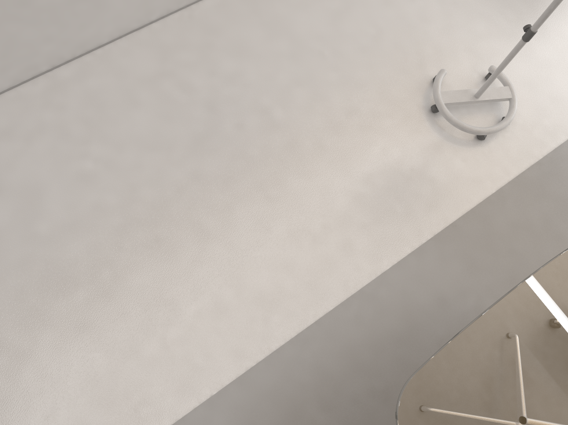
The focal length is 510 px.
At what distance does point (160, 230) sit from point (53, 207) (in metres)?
0.59

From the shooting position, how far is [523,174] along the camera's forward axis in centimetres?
317

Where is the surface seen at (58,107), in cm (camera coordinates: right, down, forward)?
(-131, -61, 299)

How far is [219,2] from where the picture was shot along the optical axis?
132 inches

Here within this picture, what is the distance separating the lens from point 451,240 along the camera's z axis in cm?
297

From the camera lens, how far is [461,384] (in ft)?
6.55

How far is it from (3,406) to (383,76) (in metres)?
2.81

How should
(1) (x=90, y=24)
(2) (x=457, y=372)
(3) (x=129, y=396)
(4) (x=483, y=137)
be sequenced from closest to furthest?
1. (2) (x=457, y=372)
2. (3) (x=129, y=396)
3. (1) (x=90, y=24)
4. (4) (x=483, y=137)

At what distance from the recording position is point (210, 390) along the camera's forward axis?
8.45ft

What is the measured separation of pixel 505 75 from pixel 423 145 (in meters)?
0.73

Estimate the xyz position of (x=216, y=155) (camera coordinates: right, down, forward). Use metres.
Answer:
(-0.40, -0.33, 3.00)

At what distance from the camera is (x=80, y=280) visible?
2.69 metres

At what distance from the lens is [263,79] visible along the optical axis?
10.5 ft

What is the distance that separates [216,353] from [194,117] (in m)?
1.38

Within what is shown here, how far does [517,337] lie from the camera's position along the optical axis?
2083 mm

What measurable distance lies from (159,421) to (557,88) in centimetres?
319

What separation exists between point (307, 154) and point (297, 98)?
15.4 inches

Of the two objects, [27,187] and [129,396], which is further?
[27,187]

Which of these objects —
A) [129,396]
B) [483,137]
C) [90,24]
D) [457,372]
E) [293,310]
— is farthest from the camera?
[483,137]

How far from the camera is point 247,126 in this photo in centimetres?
308

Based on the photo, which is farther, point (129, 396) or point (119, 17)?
point (119, 17)

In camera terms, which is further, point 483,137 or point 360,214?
point 483,137

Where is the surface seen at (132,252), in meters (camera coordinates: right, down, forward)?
(-0.81, 0.22, 2.76)
